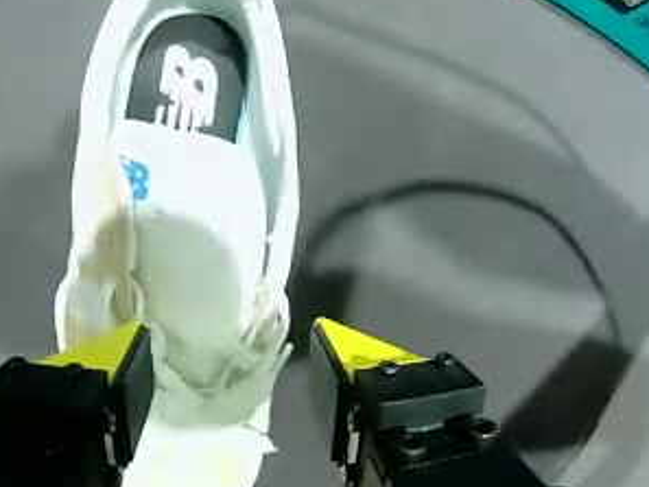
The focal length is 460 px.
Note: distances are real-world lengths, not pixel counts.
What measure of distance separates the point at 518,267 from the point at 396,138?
139 millimetres

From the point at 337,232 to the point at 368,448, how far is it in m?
0.196

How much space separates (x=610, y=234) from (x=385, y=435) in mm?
393

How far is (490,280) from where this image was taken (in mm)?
321

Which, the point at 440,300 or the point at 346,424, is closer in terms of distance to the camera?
the point at 346,424

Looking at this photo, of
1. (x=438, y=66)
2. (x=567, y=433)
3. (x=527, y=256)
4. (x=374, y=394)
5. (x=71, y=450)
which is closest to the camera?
(x=71, y=450)

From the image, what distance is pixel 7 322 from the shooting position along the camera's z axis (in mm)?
209

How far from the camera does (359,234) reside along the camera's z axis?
0.283 meters

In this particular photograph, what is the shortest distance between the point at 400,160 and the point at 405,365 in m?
0.212

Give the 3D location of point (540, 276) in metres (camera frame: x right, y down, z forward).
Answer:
(0.173, 0.032, 0.341)

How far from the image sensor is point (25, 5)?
0.684ft

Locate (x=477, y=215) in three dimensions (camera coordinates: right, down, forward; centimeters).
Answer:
(10.9, -1.6, 31.7)

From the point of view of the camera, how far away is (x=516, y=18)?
346 mm

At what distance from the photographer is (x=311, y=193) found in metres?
0.273

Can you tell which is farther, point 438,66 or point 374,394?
point 438,66

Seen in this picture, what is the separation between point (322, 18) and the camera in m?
0.278

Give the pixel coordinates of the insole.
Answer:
[182,81]

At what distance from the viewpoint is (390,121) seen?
0.293 meters
